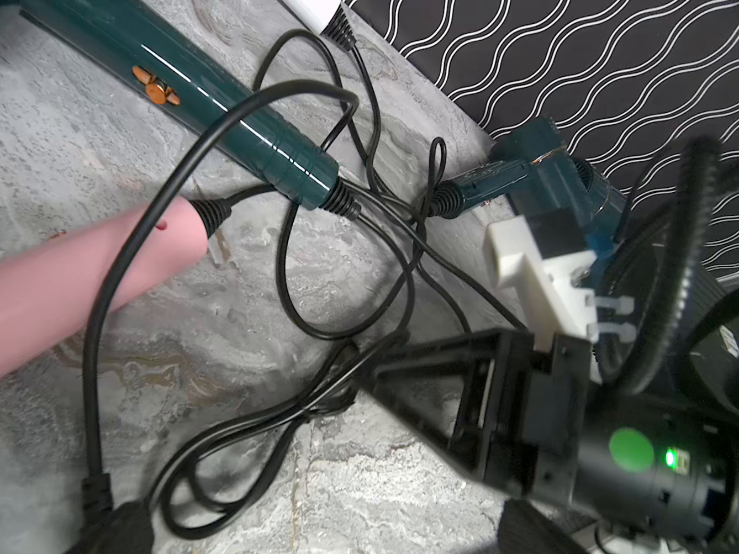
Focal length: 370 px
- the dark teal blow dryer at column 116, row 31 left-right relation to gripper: left
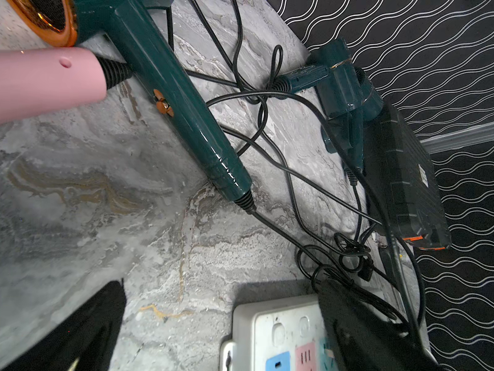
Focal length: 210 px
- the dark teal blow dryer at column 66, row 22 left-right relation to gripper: left
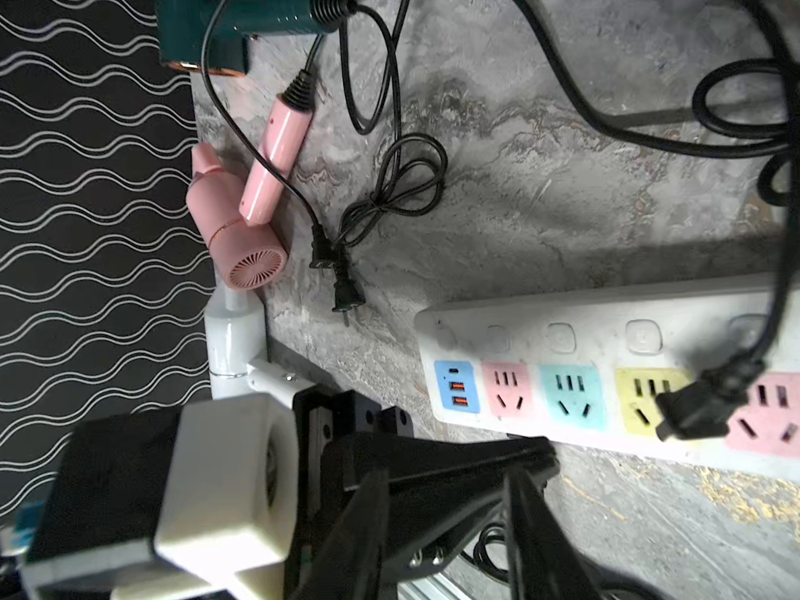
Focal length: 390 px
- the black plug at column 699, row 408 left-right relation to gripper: right
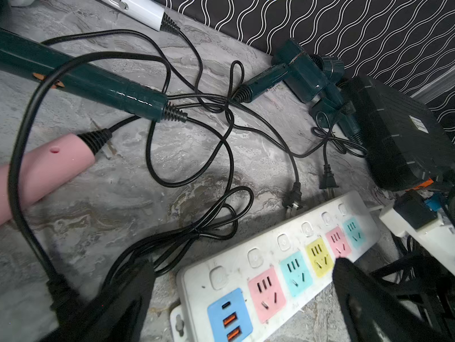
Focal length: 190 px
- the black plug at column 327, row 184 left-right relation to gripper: right
